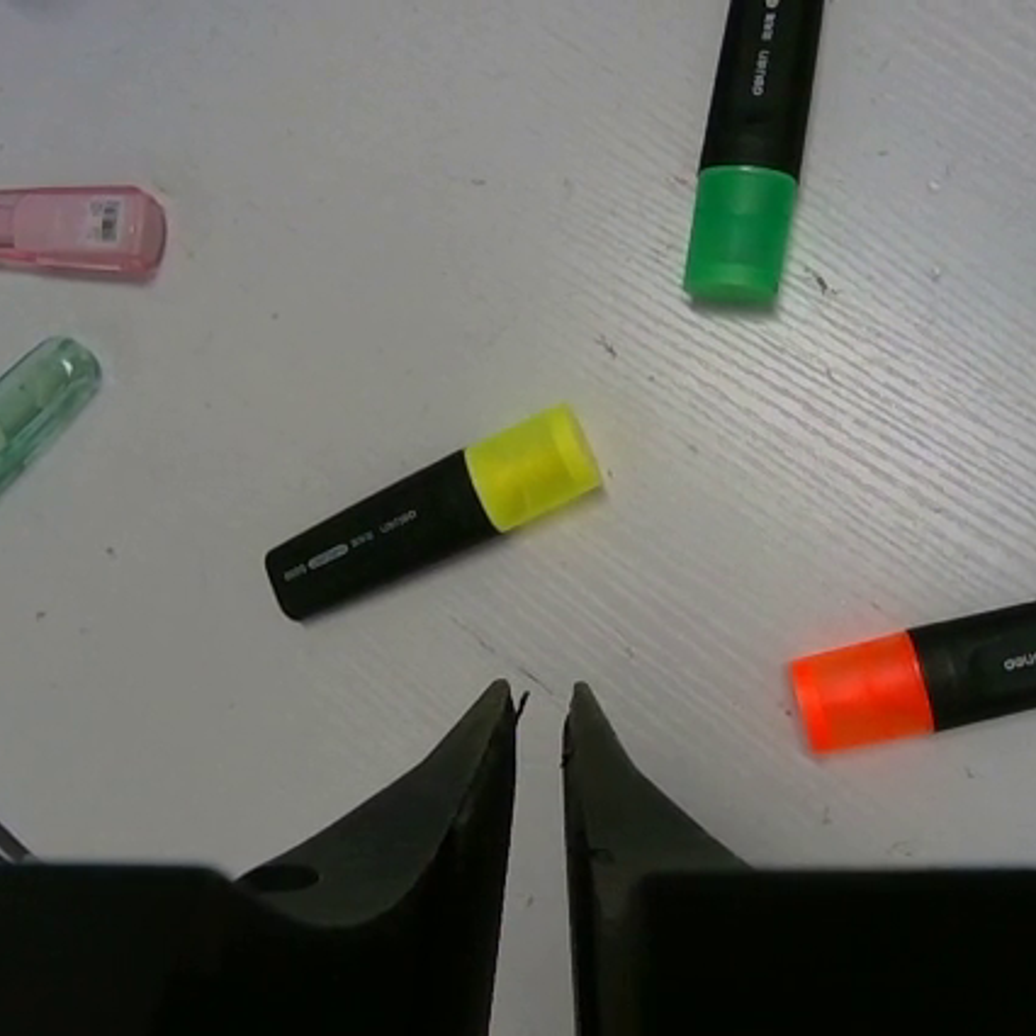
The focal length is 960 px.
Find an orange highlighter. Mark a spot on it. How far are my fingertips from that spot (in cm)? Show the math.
Where the fingertips would meet: pixel (539, 704), depth ≈ 14.9 cm
Orange highlighter: pixel (927, 679), depth ≈ 24.1 cm
Ahead = object depth − fingertip depth = 24.1 − 14.9 = 9.2 cm
Right of the fingertips ≈ 9.5 cm
Down from the fingertips ≈ 0.4 cm
Distance = √(ahead² + right² + down²) = √(9.2² + 9.5² + 0.4²) = 13.2 cm
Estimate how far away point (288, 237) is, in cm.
30.0
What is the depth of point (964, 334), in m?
0.254
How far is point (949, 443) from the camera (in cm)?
25.4
